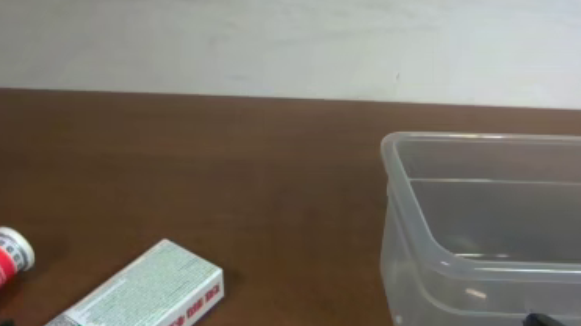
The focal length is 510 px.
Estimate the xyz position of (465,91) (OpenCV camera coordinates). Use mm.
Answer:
(217, -88, 637)

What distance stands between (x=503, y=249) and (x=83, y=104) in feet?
1.556

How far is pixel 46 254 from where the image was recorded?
14.39 inches

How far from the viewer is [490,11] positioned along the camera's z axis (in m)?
0.588

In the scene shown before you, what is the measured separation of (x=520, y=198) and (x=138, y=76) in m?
0.458

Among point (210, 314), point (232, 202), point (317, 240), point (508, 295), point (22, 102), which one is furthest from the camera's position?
point (22, 102)

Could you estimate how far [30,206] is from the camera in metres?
0.416

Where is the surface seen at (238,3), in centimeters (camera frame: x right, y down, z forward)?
(-6.0, -18.2, 58.1)

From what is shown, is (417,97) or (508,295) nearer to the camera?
(508,295)

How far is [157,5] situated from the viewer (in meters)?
0.582

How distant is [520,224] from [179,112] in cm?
38.1

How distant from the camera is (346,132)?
55.9cm

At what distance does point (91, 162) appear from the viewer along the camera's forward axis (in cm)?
48.1

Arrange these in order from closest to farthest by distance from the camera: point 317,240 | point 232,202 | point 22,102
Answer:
point 317,240 → point 232,202 → point 22,102

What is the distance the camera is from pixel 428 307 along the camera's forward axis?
0.248 m

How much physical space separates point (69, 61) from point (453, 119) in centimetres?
46.7

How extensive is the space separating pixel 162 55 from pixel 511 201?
42.9 centimetres

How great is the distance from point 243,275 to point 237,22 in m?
0.339

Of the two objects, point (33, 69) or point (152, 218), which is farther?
point (33, 69)

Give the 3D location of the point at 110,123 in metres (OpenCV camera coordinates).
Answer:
(-0.199, -0.044, 0.555)

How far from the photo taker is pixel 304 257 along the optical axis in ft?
1.237

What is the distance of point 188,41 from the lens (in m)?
0.603

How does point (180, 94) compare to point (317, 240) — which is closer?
point (317, 240)
